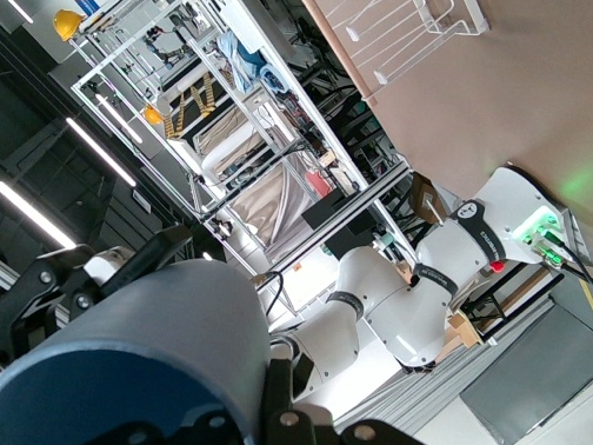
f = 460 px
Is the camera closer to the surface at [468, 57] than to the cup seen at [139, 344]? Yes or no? no
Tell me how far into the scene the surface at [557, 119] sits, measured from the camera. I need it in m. Roughly 0.627 m from the viewpoint.
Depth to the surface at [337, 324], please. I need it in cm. Around 79.7 cm.
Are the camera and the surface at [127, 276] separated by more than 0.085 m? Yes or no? yes
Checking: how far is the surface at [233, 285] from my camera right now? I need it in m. The depth is 0.175 m.
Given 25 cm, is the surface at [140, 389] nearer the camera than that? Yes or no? yes
